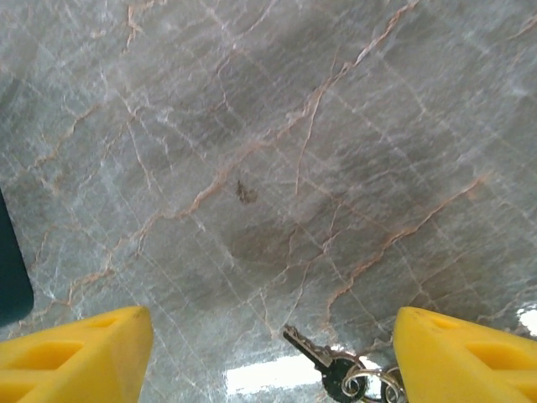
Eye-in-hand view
What's the left/right, up/down, in/out move that gets the jaws onto the thin metal key at pixel (332,364) (mm)?
Go 19 mm to the right, 22 mm down and 3 mm forward.
